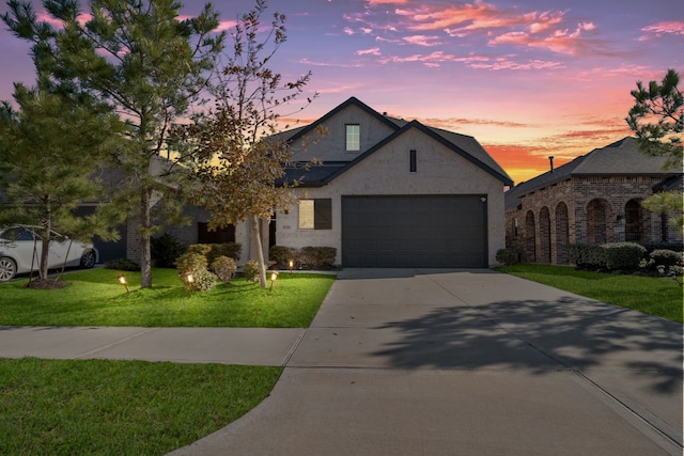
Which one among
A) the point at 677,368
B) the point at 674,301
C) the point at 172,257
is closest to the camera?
the point at 677,368

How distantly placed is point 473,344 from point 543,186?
1764cm

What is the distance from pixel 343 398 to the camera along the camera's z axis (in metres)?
4.35

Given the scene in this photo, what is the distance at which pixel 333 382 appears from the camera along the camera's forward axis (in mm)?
4793

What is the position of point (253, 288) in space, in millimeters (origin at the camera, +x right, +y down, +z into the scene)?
(-2249, 1554, 11852)

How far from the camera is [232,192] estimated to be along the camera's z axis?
36.6 feet

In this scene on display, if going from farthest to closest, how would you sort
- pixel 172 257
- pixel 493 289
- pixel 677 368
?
pixel 172 257 → pixel 493 289 → pixel 677 368

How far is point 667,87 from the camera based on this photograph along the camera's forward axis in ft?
38.2

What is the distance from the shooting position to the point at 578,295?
10.8 meters

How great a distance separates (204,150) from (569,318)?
8.91m

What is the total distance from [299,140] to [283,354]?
699 inches

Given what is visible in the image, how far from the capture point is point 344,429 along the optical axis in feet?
12.2

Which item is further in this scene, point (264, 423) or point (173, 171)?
point (173, 171)

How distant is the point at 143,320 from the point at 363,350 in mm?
4313

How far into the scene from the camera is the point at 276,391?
14.9ft

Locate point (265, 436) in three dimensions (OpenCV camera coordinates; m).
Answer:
(-0.59, 1.62, 3.60)

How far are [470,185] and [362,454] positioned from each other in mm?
16326

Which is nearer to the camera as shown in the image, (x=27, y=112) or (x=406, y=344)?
(x=406, y=344)

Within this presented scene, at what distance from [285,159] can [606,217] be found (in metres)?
14.9

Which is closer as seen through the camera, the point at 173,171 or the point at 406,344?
the point at 406,344

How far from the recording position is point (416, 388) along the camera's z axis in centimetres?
461

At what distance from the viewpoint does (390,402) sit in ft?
14.0

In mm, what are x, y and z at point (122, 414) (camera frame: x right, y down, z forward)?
(-1877, 1599, 3971)
